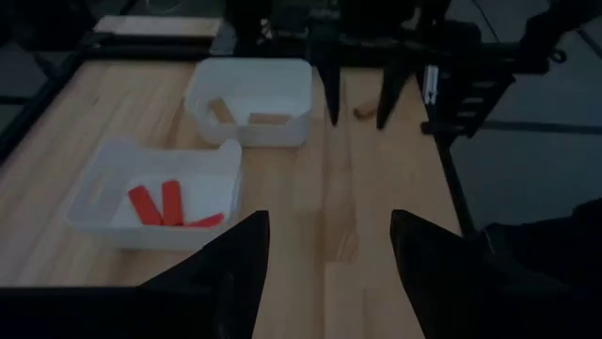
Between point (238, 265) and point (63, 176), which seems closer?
point (238, 265)

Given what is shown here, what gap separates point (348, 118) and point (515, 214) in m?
1.26

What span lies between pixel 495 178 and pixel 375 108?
1.26m

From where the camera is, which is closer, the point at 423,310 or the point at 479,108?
the point at 423,310

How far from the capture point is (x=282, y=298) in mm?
380

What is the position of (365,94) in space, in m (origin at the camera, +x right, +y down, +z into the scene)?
(0.125, -0.156, 0.611)

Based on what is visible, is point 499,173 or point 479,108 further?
point 499,173

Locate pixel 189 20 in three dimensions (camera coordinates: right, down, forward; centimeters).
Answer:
(-28.4, -38.0, 75.6)

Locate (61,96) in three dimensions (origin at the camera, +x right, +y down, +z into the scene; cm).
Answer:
(-47.7, -15.0, 59.5)

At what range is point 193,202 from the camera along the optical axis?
0.45m

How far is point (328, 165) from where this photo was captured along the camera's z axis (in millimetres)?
503

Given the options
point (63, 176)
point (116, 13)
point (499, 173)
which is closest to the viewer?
point (63, 176)

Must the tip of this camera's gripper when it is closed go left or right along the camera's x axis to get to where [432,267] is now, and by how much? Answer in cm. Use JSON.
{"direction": "right", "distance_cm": 2.3}

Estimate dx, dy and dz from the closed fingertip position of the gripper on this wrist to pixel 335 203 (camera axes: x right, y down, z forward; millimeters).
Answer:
(38, 28, 351)

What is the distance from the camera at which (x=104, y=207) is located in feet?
1.39

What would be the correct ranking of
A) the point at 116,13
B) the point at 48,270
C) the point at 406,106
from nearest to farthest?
the point at 48,270 < the point at 406,106 < the point at 116,13

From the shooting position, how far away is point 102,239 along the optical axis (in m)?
0.38

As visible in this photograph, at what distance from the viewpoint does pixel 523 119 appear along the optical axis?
177.0cm

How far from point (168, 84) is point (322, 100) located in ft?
1.04

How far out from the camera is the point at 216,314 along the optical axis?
0.200 feet

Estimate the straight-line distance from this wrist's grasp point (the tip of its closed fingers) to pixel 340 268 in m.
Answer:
0.32

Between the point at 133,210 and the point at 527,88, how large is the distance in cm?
233.4

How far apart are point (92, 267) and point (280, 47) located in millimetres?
527

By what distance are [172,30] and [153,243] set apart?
55.7 cm

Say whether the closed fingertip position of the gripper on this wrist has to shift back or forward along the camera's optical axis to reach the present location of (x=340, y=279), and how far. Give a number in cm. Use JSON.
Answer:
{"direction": "forward", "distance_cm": 28.5}

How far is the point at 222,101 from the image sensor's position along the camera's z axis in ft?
1.81

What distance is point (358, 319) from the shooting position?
1.202ft
